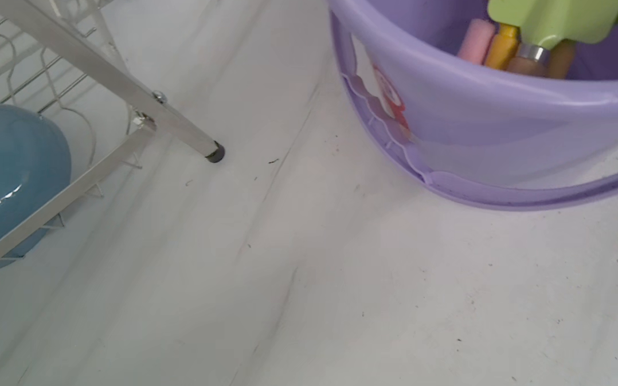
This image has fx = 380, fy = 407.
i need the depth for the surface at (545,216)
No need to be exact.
I'd say 25 cm.

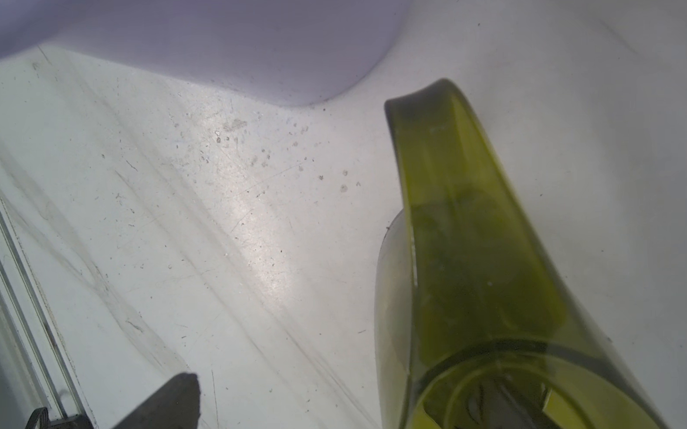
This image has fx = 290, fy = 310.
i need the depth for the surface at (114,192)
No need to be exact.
I'd say 26 cm.

